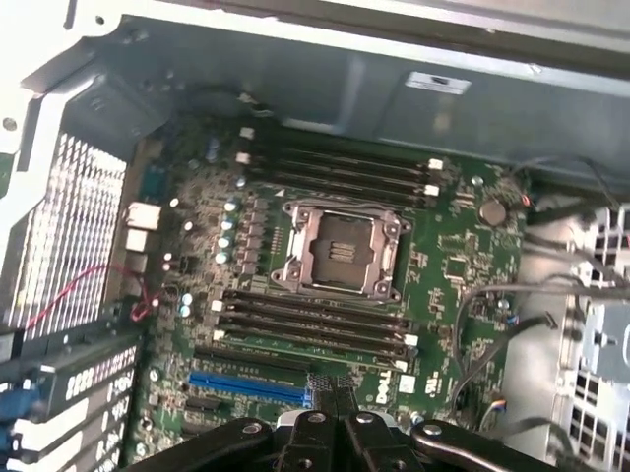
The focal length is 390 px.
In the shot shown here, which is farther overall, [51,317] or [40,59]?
[51,317]

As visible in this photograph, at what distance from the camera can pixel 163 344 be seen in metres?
0.31

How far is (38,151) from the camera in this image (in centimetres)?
17.7

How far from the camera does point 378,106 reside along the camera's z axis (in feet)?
0.81

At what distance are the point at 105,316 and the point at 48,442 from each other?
92 mm

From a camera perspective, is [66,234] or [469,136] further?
[469,136]

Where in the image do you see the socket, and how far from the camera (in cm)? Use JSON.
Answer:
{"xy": [340, 246], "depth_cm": 30.7}

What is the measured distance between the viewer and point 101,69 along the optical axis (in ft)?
0.60

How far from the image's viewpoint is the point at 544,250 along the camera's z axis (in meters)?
0.33

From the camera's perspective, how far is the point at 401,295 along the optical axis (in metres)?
0.31

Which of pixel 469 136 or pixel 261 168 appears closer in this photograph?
pixel 469 136

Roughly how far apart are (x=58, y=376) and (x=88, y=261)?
75mm

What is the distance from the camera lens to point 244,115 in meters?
0.30

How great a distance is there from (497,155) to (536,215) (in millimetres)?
68

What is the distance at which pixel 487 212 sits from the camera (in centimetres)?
30.6

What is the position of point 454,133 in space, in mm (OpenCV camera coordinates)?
(98, -75, 270)

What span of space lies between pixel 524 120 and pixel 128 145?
254 mm

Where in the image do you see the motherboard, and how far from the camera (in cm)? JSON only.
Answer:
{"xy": [453, 266], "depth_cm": 30.9}

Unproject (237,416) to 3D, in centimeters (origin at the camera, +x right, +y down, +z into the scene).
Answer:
(-6.0, 13.9, 30.3)
